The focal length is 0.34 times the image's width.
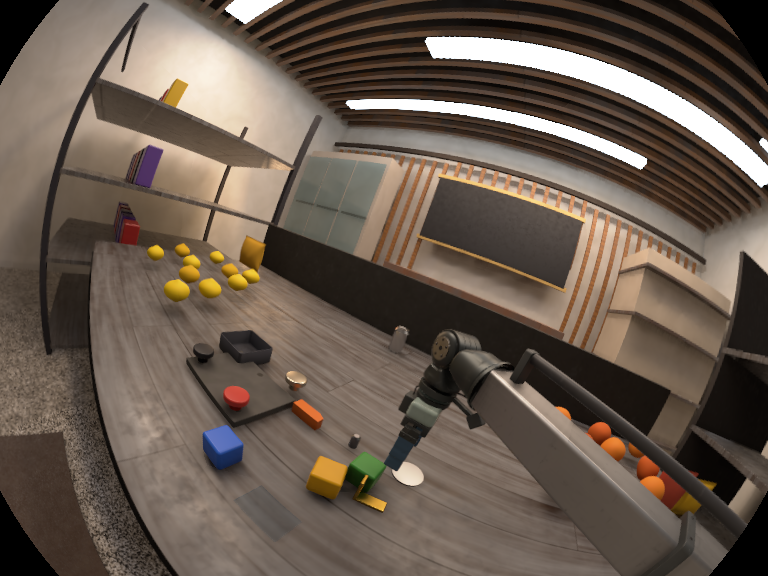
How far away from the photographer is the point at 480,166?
3043 mm

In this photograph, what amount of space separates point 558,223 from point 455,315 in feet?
7.425

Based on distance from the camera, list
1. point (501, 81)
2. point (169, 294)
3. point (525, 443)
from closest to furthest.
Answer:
1. point (525, 443)
2. point (169, 294)
3. point (501, 81)

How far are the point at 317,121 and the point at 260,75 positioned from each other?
1.879 meters

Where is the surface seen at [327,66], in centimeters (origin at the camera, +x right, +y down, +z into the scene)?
(-79.0, -309.6, 267.7)

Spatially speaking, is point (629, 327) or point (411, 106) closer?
point (629, 327)

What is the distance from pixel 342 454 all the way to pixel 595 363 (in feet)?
3.979

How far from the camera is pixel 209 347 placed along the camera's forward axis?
0.538 meters

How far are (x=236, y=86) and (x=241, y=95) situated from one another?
157 mm

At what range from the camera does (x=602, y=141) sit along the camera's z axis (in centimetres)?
162.0

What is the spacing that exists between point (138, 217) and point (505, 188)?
4.466 m

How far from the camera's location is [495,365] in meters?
0.311

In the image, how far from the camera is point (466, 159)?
3.111 m

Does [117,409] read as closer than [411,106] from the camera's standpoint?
Yes

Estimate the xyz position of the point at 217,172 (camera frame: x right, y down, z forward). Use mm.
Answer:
(-2184, -1515, 2718)

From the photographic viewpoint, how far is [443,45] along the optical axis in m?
1.504

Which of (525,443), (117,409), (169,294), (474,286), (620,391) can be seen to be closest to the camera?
(525,443)

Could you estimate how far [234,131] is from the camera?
263.9cm

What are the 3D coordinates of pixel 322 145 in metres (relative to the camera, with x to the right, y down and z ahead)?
(-1.079, -2.500, 4.040)

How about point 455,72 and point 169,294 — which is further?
point 455,72

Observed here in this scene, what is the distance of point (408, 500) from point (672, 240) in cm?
400.9

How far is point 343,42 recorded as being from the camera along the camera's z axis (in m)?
1.916

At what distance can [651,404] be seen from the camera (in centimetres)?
74.8
